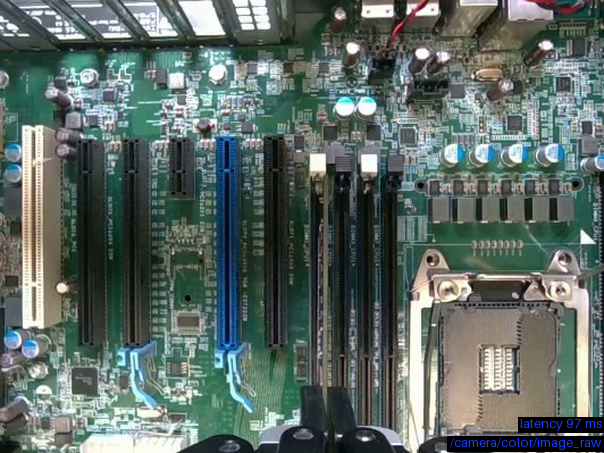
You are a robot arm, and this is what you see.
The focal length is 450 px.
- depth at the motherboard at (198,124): 197 mm.
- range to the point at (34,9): 167 mm.
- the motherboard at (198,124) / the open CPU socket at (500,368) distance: 170 mm.
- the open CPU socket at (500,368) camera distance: 194 mm.
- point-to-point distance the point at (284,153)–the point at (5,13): 121 mm.
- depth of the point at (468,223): 196 mm.
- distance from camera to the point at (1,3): 161 mm.
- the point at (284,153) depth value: 192 mm.
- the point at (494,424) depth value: 193 mm.
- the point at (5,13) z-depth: 167 mm.
